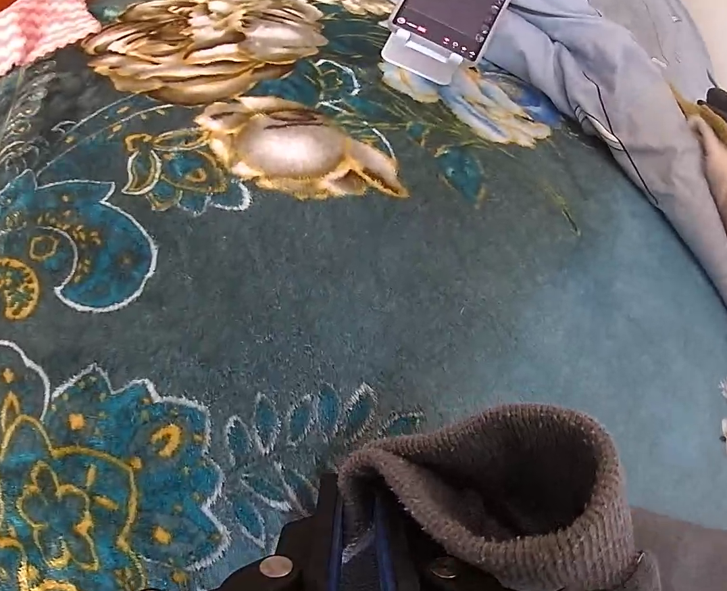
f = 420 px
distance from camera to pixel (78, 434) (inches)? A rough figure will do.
roughly 5 in
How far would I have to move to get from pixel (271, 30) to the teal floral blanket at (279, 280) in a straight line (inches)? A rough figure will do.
roughly 10 in
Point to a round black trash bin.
not in frame
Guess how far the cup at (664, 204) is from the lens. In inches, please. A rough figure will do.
not in this picture
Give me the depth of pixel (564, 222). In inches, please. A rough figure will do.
roughly 11 in
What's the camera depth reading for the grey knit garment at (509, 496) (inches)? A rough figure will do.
roughly 4 in
